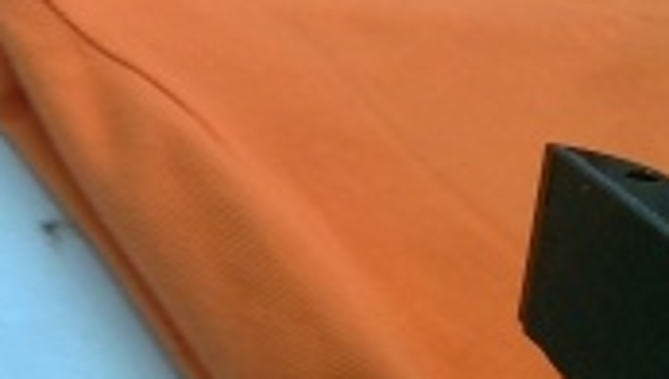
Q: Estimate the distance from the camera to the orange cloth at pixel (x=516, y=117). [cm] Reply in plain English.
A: The scene depth at the orange cloth at pixel (x=516, y=117) is 24.0 centimeters.
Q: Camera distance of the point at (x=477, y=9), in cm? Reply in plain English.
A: Measured from the camera, the point at (x=477, y=9) is 27.4 centimeters away.
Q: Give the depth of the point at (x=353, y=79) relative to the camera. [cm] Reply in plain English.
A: The range from the camera to the point at (x=353, y=79) is 23.2 centimeters.
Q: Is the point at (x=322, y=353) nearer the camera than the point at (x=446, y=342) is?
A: Yes
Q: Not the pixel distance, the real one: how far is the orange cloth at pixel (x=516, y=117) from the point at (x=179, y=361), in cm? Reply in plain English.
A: A string stretched from the orange cloth at pixel (x=516, y=117) to the point at (x=179, y=361) would measure 12.3 centimeters.
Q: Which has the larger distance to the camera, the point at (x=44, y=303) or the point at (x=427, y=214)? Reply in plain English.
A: When the point at (x=44, y=303) and the point at (x=427, y=214) are compared by camera distance, the farther is the point at (x=427, y=214).
